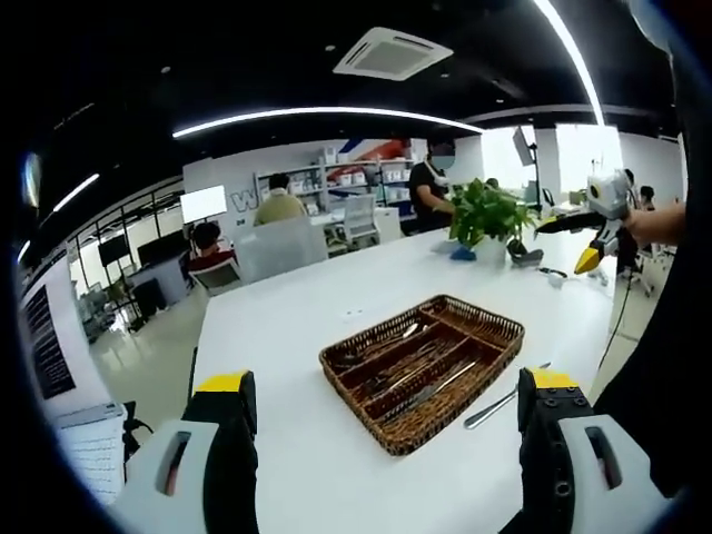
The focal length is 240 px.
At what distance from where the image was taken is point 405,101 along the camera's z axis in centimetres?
368.8

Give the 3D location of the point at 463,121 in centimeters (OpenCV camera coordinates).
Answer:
(207.6, -365.5, 452.9)

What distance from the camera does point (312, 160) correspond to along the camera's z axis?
4598 mm

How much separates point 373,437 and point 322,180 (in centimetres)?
512.2

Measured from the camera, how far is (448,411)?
0.919 feet

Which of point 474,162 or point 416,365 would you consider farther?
point 474,162

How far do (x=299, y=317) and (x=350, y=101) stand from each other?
4.274m

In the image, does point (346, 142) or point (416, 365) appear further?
point (346, 142)

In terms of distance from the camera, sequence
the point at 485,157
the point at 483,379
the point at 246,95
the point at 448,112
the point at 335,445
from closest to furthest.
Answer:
the point at 335,445 < the point at 483,379 < the point at 246,95 < the point at 448,112 < the point at 485,157

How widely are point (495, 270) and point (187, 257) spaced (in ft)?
15.631

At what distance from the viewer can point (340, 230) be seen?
3045 millimetres

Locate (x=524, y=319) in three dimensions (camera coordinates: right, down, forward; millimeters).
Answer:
(374, 118, 505)

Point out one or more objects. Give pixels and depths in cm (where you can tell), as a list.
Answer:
- white table (300, 323): 64.1 cm
- potted plant (486, 211): 75.4 cm
- brown wicker cutlery basket (422, 422)

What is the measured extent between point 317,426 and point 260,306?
0.576 meters

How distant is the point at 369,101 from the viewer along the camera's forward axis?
353.0cm

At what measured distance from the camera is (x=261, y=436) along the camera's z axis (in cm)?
28.3

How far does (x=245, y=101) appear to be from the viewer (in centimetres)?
252.4

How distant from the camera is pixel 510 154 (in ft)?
14.184
